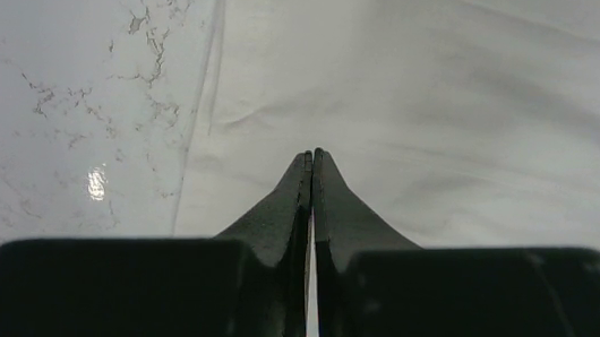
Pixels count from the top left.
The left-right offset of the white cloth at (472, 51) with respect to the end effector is 7.7 cm to the right.
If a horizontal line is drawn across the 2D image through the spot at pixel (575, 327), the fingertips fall above it.
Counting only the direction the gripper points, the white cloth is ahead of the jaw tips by 7.7 cm.
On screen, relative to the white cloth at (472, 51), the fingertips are lower.
